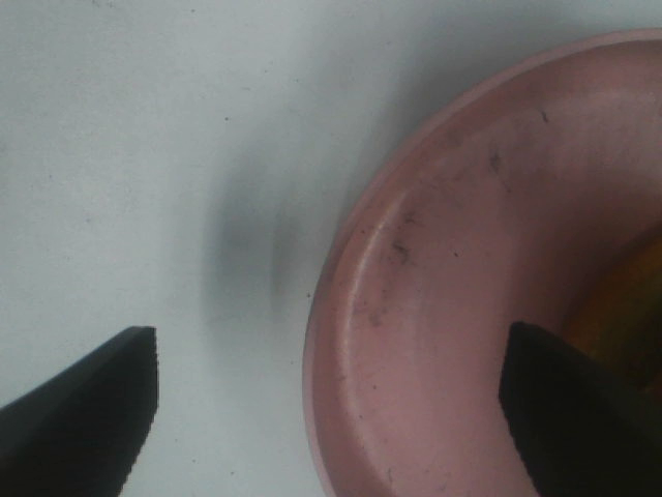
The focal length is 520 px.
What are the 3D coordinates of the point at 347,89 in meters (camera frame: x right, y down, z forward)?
(0.005, -0.045, 0.167)

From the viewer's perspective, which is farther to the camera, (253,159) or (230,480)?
(230,480)

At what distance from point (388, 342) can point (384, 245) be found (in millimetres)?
34

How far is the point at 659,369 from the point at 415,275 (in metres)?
0.07

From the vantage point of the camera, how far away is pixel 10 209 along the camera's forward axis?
0.528 feet

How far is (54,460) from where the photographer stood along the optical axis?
0.252 ft

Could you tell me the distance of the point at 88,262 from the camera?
0.549ft

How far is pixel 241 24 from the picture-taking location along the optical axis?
15.9 centimetres

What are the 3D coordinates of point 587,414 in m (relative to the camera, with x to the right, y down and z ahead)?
(0.043, 0.031, 0.088)

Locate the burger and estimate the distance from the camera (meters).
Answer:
(625, 290), 0.163 meters

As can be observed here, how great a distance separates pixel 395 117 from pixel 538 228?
0.195 ft

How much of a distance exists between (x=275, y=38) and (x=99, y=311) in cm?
10.5

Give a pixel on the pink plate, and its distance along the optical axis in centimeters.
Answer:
(434, 311), 17.4 centimeters

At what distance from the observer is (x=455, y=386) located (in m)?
0.18

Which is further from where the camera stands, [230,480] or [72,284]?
[230,480]

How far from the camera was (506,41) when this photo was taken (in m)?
0.17

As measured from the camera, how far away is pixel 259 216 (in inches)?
6.77

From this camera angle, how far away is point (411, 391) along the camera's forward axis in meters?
0.18
